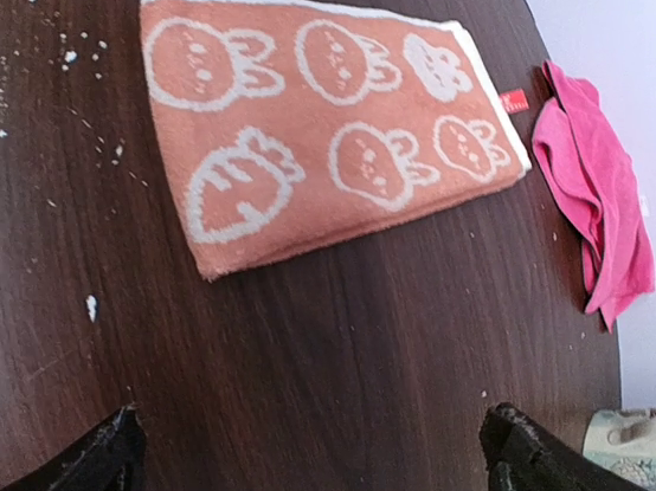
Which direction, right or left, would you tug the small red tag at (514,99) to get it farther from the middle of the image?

right

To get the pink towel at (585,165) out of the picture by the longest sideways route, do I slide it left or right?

left

